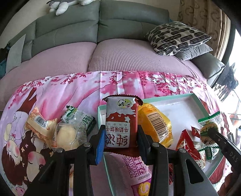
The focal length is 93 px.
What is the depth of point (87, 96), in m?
0.225
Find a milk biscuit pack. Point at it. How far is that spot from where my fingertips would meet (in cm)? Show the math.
Where the fingertips would meet: at (119, 127), depth ≈ 13.1 cm
Milk biscuit pack: at (121, 123), depth ≈ 10.6 cm
Forward = object depth − fingertip depth = 10.6 − 13.1 = -2.5 cm
Right of the fingertips ≈ 0.2 cm
Down from the fingertips ≈ -1.2 cm
Distance = √(forward² + right² + down²) = √((-2.5)² + 0.2² + (-1.2)²) = 2.8 cm
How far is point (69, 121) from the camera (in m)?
0.156
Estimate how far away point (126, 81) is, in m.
0.271
